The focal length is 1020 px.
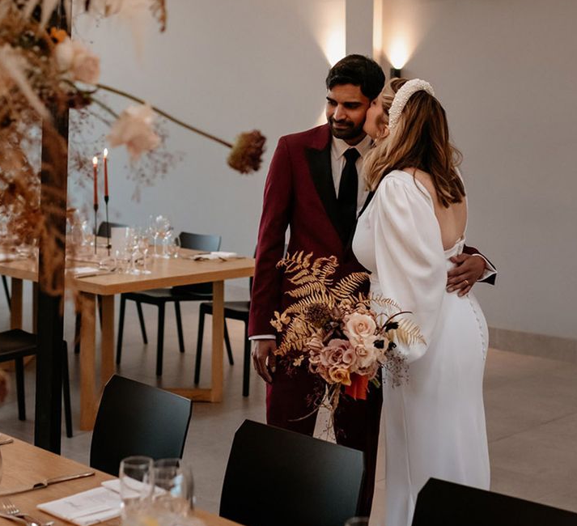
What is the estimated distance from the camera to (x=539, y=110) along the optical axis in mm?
8159

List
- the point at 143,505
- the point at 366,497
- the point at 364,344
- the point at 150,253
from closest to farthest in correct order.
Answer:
the point at 143,505 → the point at 364,344 → the point at 366,497 → the point at 150,253

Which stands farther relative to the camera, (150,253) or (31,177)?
(150,253)

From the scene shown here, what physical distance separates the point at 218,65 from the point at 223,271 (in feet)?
16.1

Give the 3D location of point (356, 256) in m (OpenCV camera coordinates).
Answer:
(0.24, -0.02, 3.66)

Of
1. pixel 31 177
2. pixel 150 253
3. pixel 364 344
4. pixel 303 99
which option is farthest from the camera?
pixel 303 99

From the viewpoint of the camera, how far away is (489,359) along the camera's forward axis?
320 inches

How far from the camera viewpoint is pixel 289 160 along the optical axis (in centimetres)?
395

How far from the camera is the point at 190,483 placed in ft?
6.61

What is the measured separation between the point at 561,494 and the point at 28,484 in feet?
10.4

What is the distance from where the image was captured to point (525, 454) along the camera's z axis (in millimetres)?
5763

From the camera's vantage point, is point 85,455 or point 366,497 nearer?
point 366,497

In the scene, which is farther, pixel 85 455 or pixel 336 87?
pixel 85 455

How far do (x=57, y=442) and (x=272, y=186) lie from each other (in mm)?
1280

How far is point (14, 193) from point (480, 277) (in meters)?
2.48

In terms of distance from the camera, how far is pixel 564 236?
319 inches

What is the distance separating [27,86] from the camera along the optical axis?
120cm

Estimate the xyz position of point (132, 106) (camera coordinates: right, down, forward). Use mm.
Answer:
(-232, -232, 1512)

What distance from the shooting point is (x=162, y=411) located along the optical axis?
311 centimetres

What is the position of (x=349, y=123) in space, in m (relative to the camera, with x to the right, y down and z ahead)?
(0.23, -0.53, 3.88)

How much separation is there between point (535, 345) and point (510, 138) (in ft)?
5.59

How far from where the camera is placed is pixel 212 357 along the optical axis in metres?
6.59

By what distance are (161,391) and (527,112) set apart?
5826 mm
